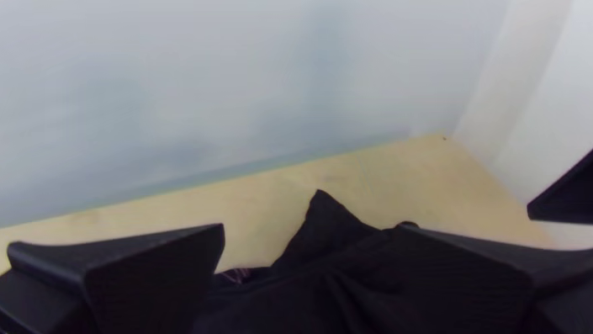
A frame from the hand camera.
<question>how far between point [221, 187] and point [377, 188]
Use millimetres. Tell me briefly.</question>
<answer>Straight-line distance, point [221, 187] to point [377, 188]: 202 mm.</answer>
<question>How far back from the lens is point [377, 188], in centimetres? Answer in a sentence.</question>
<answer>Relative to the camera, point [377, 188] sits at a depth of 37.9 cm.</answer>
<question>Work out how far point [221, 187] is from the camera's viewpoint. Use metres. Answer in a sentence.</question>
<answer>The camera is separated from point [221, 187] by 0.336 m.</answer>
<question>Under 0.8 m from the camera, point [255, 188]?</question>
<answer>Yes</answer>
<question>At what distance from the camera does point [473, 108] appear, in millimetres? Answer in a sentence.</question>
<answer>In this image, the depth of point [473, 108] is roughly 778 mm.</answer>
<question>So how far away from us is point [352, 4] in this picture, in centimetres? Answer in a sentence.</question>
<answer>Point [352, 4] appears at a camera distance of 34.0 cm.</answer>
